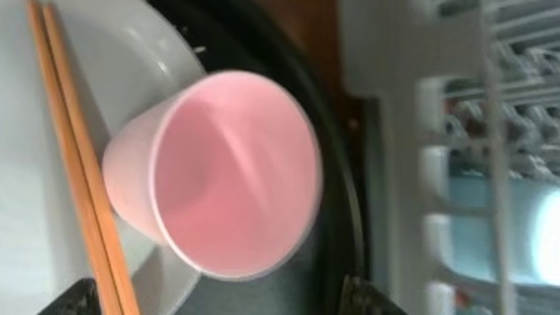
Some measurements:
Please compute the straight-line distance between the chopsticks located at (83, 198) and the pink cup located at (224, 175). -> About 2.6 in.
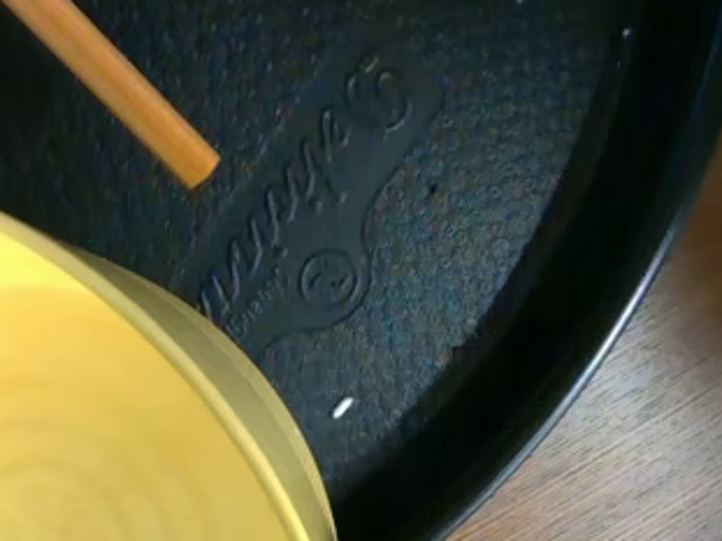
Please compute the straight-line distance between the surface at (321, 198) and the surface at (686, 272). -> About 4.1 in.
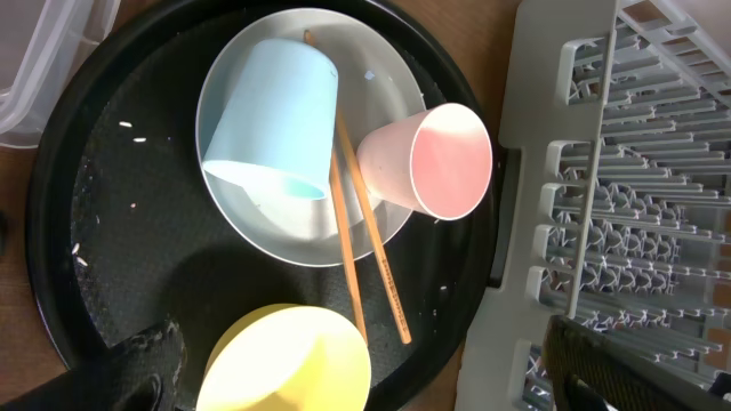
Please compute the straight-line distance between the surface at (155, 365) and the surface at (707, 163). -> About 28.8 in.
